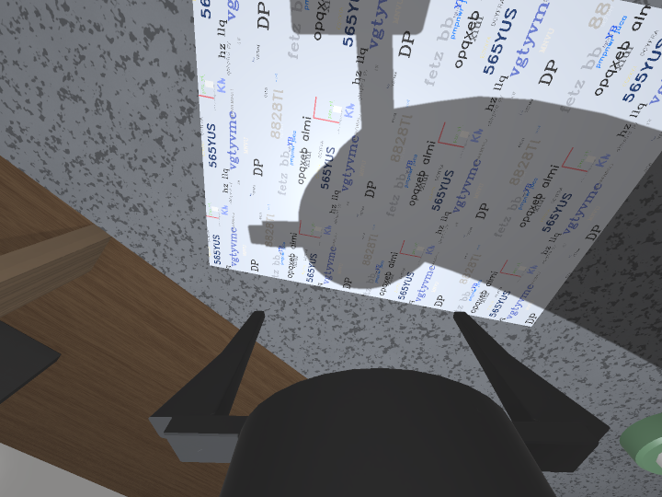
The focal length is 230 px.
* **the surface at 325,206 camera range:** 17.9 centimeters
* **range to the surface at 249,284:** 21.7 centimeters
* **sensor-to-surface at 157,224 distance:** 19.7 centimeters
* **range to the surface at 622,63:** 13.1 centimeters
